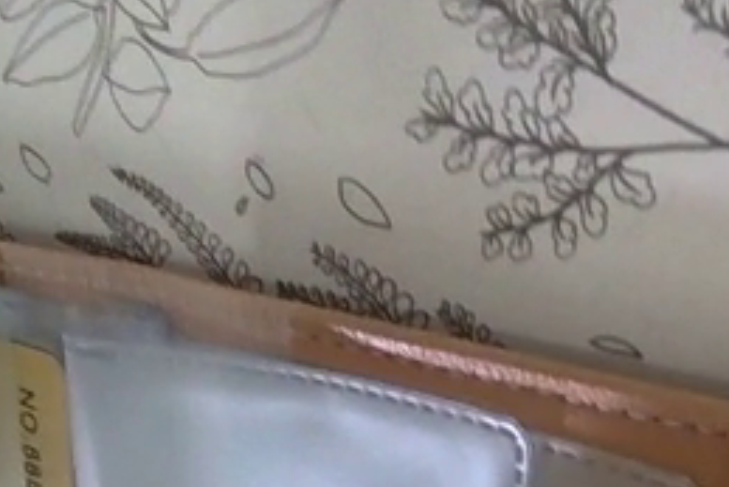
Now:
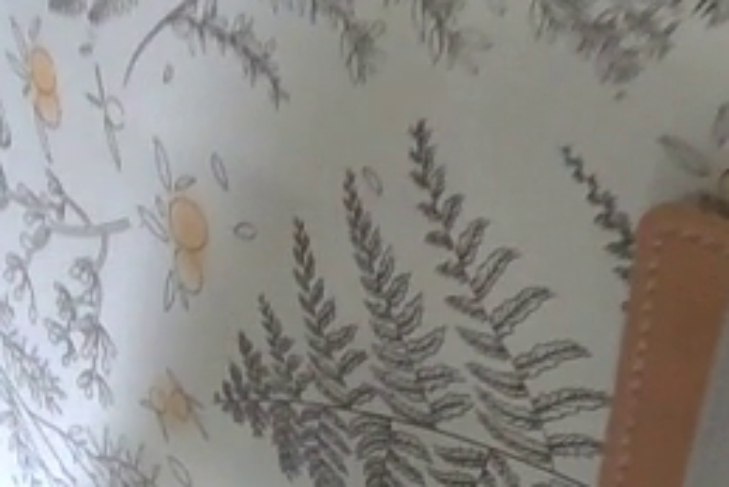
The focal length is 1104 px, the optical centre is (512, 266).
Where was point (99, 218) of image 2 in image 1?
out of view
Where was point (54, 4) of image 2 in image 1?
out of view
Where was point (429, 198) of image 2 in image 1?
out of view
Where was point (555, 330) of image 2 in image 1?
out of view
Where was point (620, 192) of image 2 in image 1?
out of view
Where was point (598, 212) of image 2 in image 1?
out of view
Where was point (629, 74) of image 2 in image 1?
out of view
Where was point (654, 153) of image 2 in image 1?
out of view
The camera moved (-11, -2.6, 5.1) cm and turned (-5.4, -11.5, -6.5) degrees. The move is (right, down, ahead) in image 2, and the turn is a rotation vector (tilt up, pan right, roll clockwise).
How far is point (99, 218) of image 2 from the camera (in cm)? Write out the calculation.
Match in image 1: out of view, so can't triangulate
Estimated depth: about 24.2 cm
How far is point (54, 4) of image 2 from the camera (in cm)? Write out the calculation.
Match in image 1: out of view, so can't triangulate
Estimated depth: about 23.3 cm
